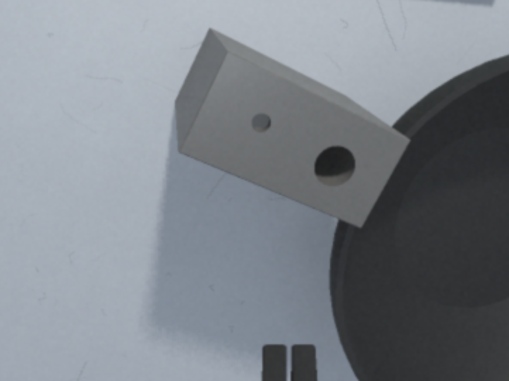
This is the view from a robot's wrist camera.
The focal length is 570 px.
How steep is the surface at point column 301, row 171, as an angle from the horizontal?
0°.

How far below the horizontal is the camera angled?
67°.

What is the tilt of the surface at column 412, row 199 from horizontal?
1°.

